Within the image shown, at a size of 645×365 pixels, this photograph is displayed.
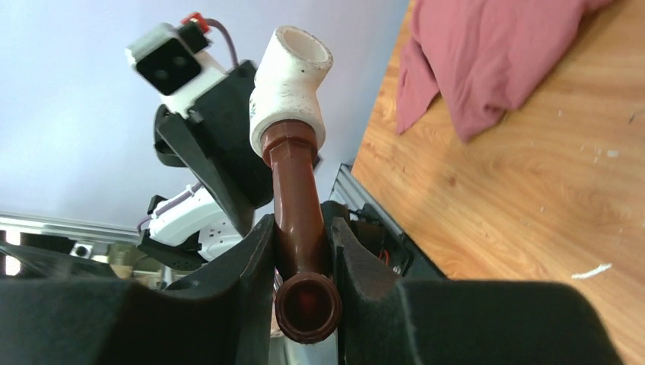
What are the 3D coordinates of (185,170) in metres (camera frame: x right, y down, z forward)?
(-0.320, -0.024, 0.782)

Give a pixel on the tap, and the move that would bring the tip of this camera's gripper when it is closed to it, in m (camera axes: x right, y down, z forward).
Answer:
[297,204], offset (-0.003, -0.010, -0.019)

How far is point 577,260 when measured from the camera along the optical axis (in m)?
0.29

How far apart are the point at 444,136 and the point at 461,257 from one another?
0.611 ft

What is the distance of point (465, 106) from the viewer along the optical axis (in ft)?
1.43

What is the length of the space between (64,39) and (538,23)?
78.8 centimetres

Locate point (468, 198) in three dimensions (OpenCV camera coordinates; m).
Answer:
(0.199, 0.023, 0.434)

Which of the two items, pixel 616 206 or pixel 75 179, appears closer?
pixel 616 206

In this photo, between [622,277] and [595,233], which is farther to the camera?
[595,233]

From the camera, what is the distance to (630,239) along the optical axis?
0.26 metres

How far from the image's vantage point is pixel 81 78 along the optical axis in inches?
26.02

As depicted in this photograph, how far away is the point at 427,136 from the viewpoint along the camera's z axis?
547mm

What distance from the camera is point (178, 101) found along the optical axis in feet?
0.90

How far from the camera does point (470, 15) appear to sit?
0.43 meters

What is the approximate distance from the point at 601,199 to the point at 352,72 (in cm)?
58.7

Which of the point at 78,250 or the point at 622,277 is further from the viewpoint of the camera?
the point at 78,250

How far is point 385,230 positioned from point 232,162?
0.39 m

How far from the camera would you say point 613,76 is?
0.30 metres
